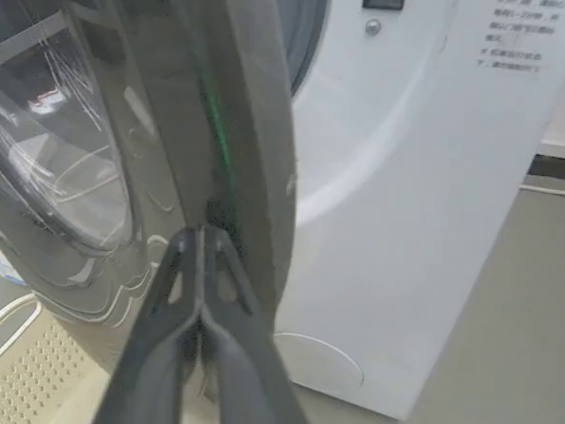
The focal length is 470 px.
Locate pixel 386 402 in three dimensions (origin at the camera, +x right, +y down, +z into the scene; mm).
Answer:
(111, 207, 537)

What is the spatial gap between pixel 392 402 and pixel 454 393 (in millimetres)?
124

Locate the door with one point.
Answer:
(248, 115)

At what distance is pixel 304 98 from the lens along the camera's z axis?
33.7 cm

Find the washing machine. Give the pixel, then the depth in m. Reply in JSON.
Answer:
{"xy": [410, 192], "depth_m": 0.338}

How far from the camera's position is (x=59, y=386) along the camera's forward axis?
0.56 m

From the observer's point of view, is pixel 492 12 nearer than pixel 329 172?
Yes

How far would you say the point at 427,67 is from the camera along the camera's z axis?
290 mm

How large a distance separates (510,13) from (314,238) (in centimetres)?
20.5

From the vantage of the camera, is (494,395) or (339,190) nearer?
(339,190)

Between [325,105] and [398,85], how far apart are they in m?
0.05

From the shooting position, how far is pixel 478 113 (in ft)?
0.95

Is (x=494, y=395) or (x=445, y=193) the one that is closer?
(x=445, y=193)

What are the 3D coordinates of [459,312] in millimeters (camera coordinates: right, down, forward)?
(138, 80, 404)

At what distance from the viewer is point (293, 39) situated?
307mm

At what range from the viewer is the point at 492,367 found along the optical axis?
0.64 meters

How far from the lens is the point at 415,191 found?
337mm

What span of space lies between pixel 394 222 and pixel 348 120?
8.3 centimetres

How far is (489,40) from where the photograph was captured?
26.2cm
